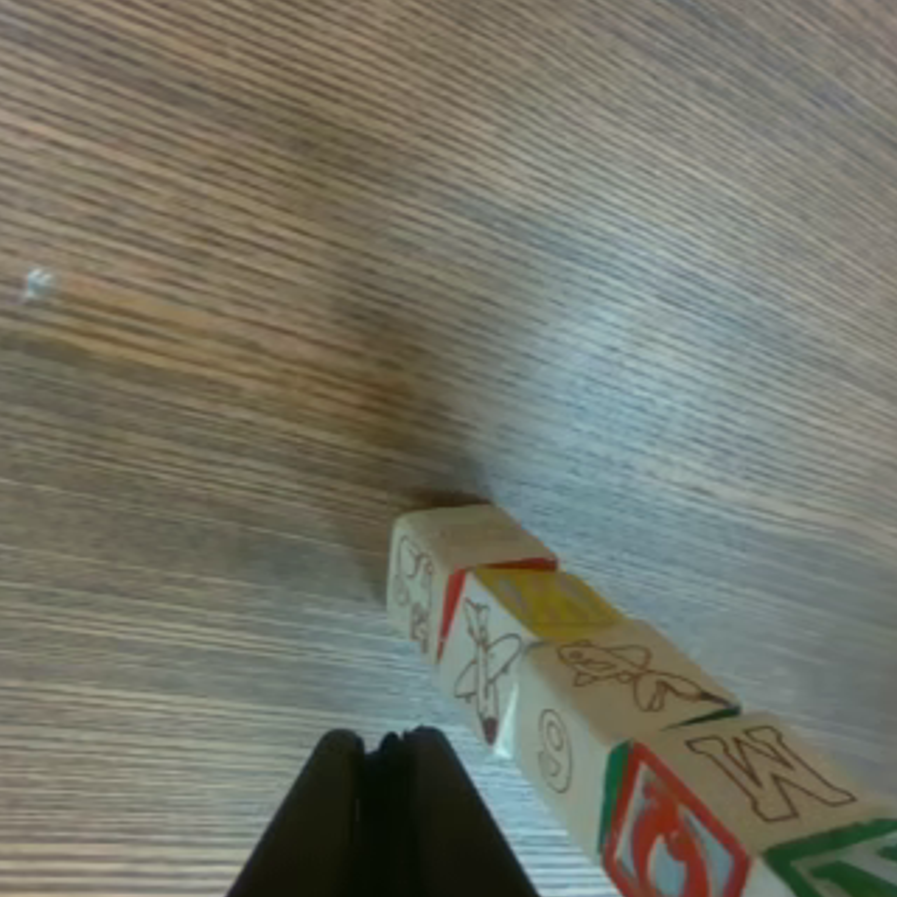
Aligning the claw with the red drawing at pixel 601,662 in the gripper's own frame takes 4.1 centimetres right and 4.1 centimetres down.
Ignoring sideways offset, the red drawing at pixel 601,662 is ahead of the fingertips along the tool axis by 6.8 centimetres.
